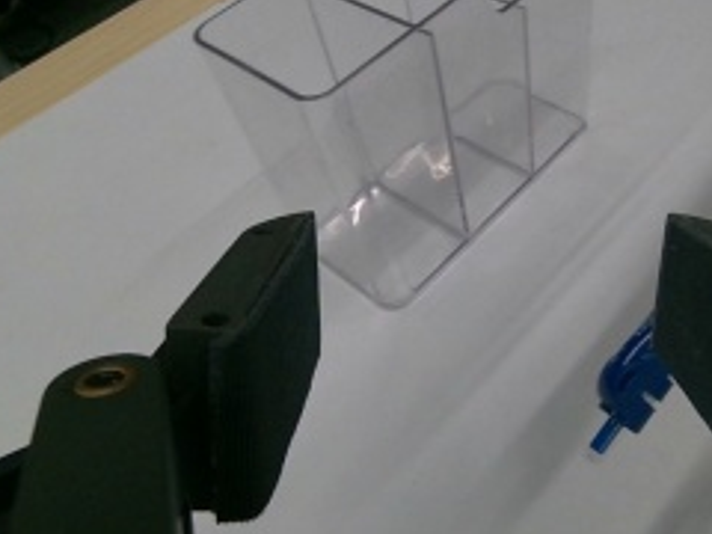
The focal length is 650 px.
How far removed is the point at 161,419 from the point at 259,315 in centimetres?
1.8

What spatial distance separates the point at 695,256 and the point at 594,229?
16.0 centimetres

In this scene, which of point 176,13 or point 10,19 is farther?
point 10,19

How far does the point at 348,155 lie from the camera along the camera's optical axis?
18.2 centimetres

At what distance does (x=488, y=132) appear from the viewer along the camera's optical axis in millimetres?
223

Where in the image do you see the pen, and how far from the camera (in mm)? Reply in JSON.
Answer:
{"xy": [636, 375], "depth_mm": 146}

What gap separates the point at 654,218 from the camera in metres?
0.238

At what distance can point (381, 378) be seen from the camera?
0.229 metres

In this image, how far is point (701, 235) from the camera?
0.287 ft

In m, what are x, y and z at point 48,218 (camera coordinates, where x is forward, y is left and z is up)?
(0.329, 0.144, 0.024)

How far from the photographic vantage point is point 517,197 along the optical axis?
26.1 cm

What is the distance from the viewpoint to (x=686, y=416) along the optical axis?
19.1 centimetres

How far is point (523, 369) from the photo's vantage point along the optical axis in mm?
216

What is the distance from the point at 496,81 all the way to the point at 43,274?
217 millimetres

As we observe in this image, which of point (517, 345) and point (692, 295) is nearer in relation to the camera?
point (692, 295)

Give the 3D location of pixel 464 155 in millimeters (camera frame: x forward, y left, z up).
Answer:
(220, -38, 39)

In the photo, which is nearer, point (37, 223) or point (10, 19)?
point (37, 223)

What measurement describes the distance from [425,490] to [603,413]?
0.203 ft
